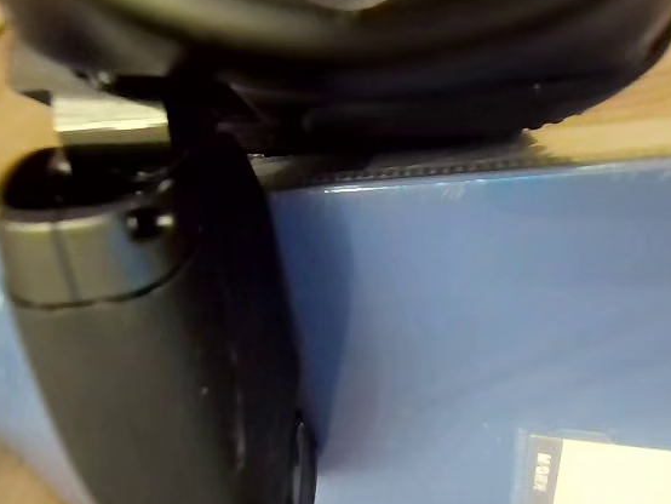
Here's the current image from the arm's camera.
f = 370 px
- Of the spot at pixel (x=325, y=229) and the spot at pixel (x=35, y=393), which is a longer way from the camera?
- The spot at pixel (x=35, y=393)
- What's the z-distance of the spot at pixel (x=309, y=410) from the camera? Roughly is fine.
- 92 millimetres
- How far is the spot at pixel (x=407, y=219) from me, looking through this camera? Roughly is fine.
- 68 millimetres
- Please compare the spot at pixel (x=81, y=344) and the spot at pixel (x=523, y=453) and say which is nearer to the camera.
- The spot at pixel (x=81, y=344)
- how far is the spot at pixel (x=309, y=410) from the spot at pixel (x=655, y=358) in real life
Roughly is fine.
- 76 millimetres
- I'm checking: the spot at pixel (x=655, y=358) further than 50 millimetres from the camera?
- Yep
- How far would I have to move to get from the spot at pixel (x=325, y=229) to the spot at pixel (x=81, y=344) in a straight line? Roughly is fine.
- 43 millimetres
